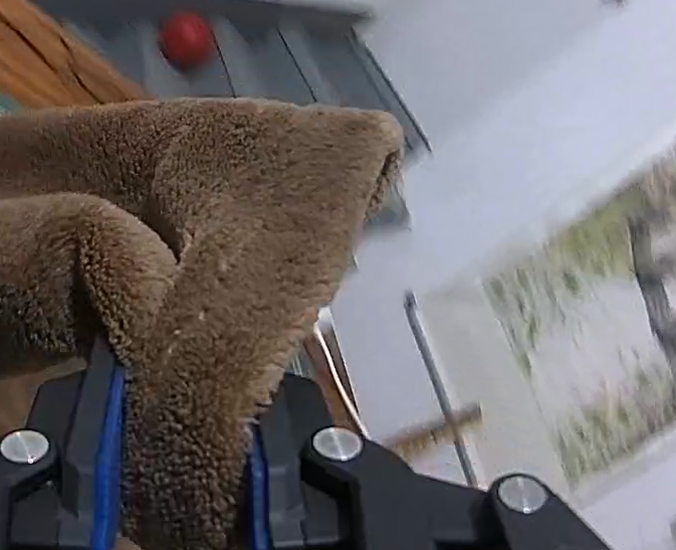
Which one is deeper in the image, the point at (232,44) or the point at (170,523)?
point at (232,44)
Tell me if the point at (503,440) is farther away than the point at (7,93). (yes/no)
Yes
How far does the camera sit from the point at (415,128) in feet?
6.7
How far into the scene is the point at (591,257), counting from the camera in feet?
5.1
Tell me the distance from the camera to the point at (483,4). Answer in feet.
6.8
